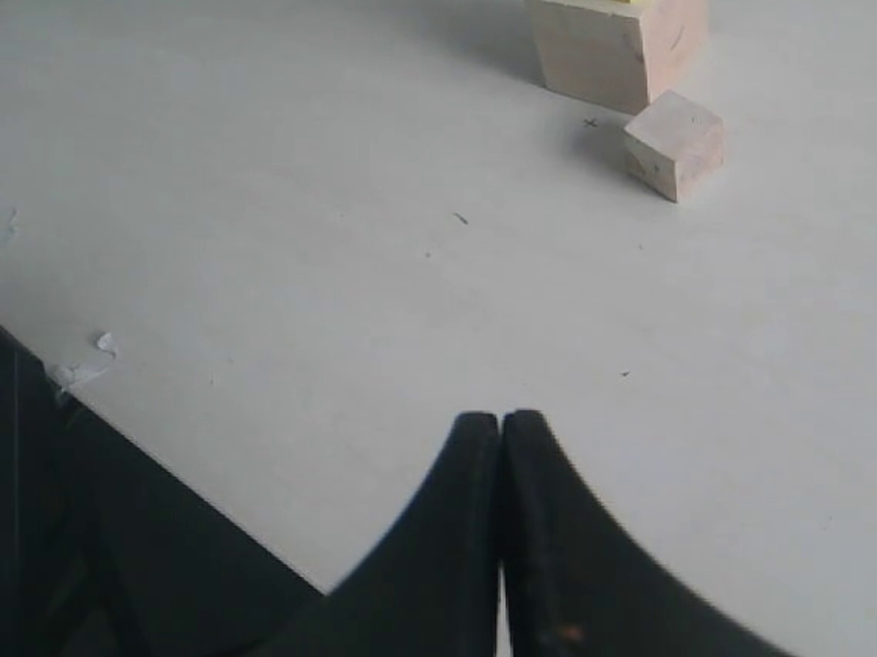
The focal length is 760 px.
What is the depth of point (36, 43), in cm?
74.9
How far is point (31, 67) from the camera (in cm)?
72.7
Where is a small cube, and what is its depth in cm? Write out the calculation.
Position in the image: (674, 142)
Endpoints: (637, 178), (708, 111)
Size in pixels = √((708 − 637)² + (178 − 111)²) = 98 px
Real size ≈ 5.5 cm
Distance = focal length × real size / size in pixels = 760 × 5.5 / 98 = 42.7 cm
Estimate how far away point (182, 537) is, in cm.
43.1
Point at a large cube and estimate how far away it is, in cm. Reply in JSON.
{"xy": [618, 47], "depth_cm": 45.0}
